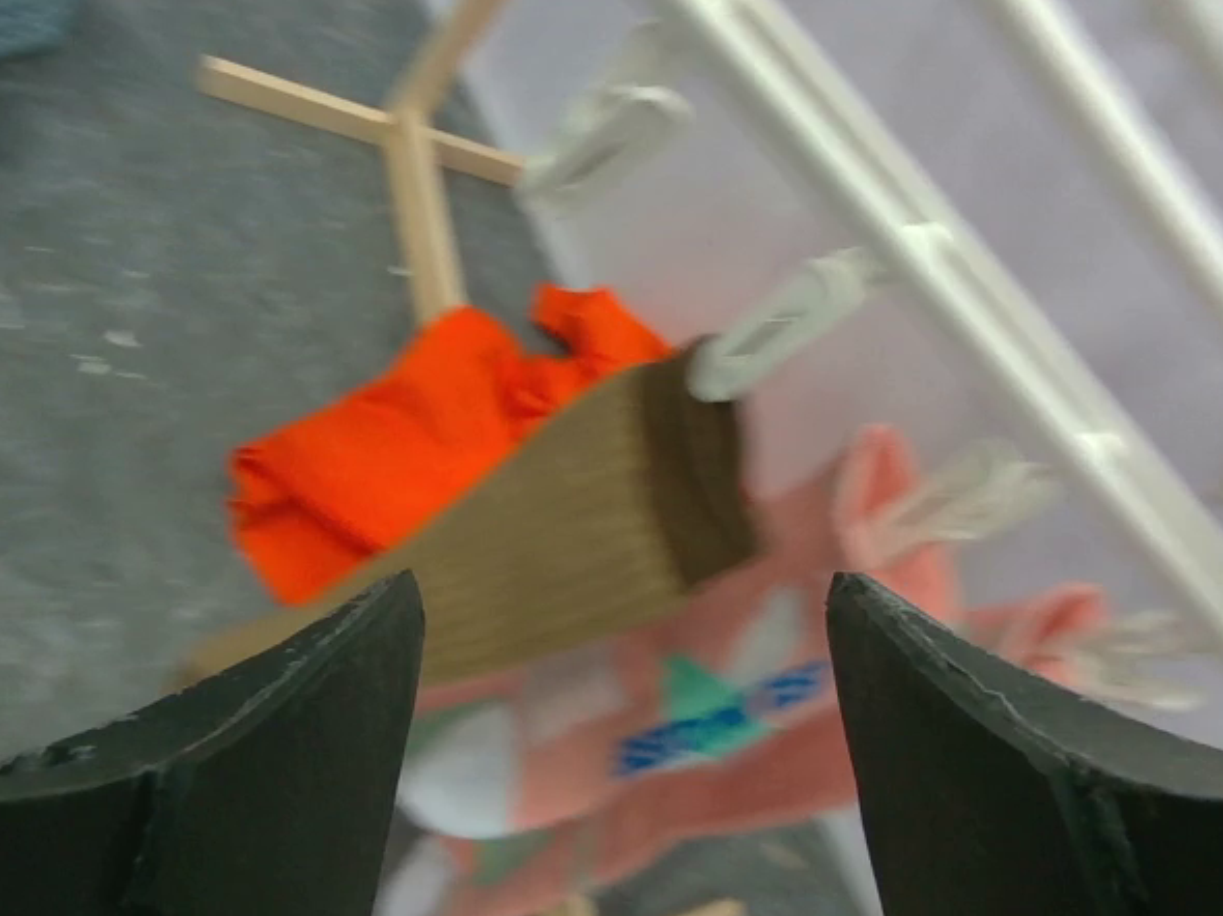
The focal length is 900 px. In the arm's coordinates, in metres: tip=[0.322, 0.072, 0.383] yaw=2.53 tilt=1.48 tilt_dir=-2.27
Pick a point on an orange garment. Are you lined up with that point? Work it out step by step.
Orange garment: pixel (349, 477)
Where the gripper would land if lowered straight down: (83, 871)
Offset right in the image ≈ 0.070 m
Offset up in the image ≈ 0.217 m
Image right, in the arm's axes = (cos(yaw), sin(yaw)) = (cos(2.53), sin(2.53)) = (-0.819, 0.574)
Image up, in the arm's axes = (-sin(yaw), cos(yaw)) = (-0.574, -0.819)
Move = offset right × image right + offset up × image up = 0.070 × (-0.819, 0.574) + 0.217 × (-0.574, -0.819) = (-0.182, -0.138) m
Target = tip + move = (0.322, 0.072) + (-0.182, -0.138) = (0.140, -0.066) m
Length of the move = √((-0.182)² + (-0.138)²) = 0.228 m
Lined up (within 0.02 m)? 0.228 ≥ 0.02, so no
